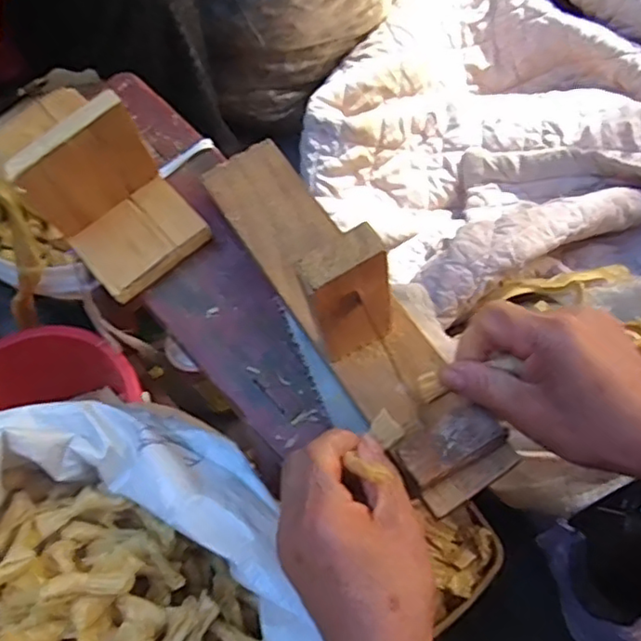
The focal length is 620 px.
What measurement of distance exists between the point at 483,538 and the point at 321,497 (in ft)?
1.43

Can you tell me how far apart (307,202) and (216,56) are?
0.58 m

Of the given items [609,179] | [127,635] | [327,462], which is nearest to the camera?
[327,462]

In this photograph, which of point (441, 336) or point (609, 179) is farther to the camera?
point (609, 179)

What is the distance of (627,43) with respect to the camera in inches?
35.40

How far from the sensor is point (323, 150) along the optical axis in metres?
0.84

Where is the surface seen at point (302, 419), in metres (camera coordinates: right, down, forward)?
(-0.011, 0.062, 0.386)

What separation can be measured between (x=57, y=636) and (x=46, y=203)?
0.26 metres

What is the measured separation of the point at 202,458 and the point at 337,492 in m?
0.17

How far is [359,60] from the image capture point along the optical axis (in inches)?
34.18

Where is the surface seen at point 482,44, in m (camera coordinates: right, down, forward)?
(0.259, -0.441, 0.990)

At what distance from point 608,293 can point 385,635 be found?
582 mm

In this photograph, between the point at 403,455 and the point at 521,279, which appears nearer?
the point at 403,455

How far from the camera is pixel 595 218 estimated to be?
731 mm

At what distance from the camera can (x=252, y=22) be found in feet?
2.60

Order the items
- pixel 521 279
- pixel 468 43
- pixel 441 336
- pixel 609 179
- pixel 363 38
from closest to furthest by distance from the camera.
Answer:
pixel 441 336 < pixel 521 279 < pixel 609 179 < pixel 363 38 < pixel 468 43

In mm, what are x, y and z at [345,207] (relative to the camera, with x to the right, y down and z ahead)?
(34, -155, 851)

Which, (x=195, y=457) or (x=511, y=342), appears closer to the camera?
(x=511, y=342)

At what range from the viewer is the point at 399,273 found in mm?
817

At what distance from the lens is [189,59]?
694 millimetres

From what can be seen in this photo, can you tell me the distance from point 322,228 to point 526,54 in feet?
2.33

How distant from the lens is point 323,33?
0.84 metres

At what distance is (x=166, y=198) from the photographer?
44.3 cm
